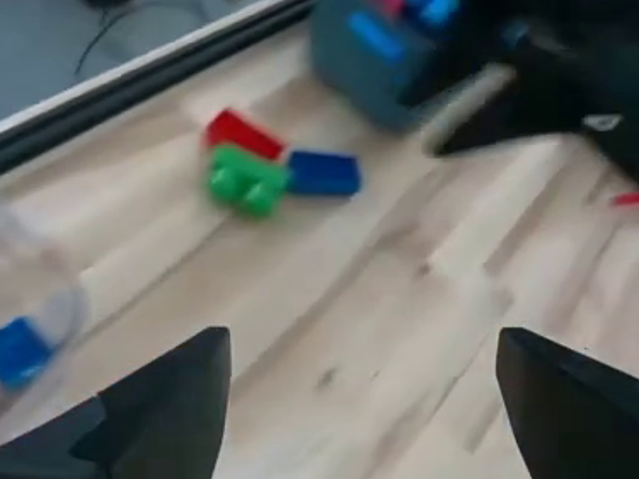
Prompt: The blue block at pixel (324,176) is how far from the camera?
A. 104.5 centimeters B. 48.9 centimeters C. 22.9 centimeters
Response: B. 48.9 centimeters

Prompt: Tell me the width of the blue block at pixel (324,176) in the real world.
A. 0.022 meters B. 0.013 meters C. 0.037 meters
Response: C. 0.037 meters

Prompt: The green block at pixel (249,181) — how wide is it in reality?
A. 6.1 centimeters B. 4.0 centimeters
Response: A. 6.1 centimeters

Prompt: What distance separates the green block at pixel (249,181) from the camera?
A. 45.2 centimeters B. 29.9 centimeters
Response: A. 45.2 centimeters

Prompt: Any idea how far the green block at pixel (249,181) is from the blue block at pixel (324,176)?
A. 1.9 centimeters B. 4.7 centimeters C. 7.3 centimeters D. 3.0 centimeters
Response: C. 7.3 centimeters

